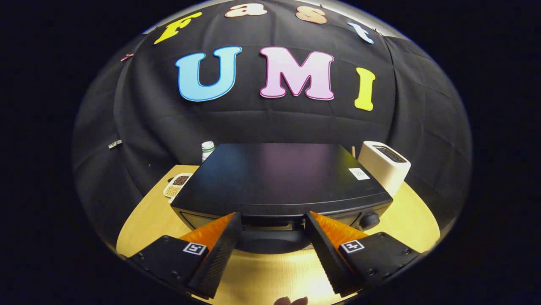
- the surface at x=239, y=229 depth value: 13 cm
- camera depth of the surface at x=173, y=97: 47 cm
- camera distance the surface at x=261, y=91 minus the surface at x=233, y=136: -9 cm
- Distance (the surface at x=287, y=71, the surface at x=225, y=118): 37 cm
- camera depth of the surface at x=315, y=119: 63 cm
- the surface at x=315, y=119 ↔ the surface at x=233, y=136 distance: 40 cm
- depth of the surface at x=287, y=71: 50 cm
